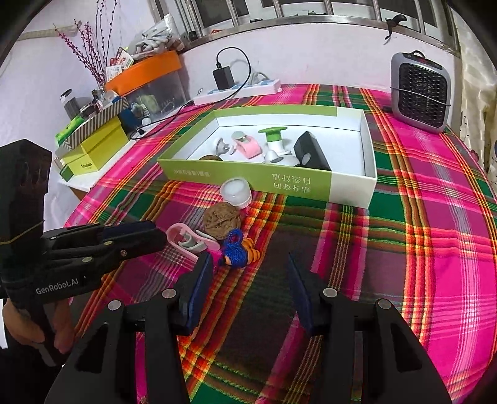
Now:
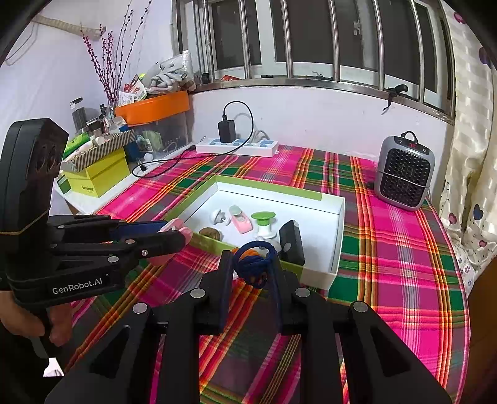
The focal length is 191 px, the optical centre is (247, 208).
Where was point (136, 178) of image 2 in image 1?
[134, 141]
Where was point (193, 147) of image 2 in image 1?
[191, 102]
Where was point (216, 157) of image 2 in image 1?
[216, 104]
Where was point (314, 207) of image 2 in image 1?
[330, 125]
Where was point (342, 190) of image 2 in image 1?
hidden
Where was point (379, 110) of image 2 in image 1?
[380, 40]
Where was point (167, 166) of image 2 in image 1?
[165, 123]
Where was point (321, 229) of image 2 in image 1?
[343, 145]
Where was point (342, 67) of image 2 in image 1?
[333, 3]
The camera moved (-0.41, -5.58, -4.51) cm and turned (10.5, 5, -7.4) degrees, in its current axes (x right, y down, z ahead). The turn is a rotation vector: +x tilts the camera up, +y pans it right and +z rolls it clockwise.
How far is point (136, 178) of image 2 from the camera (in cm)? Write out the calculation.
Match in image 1: (134, 141)
Lens distortion: too large to triangulate
Depth by eye ≈ 48.9 cm
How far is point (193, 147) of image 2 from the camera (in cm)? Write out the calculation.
Match in image 1: (191, 102)
Lens distortion: too large to triangulate
Depth by eye ≈ 62.5 cm
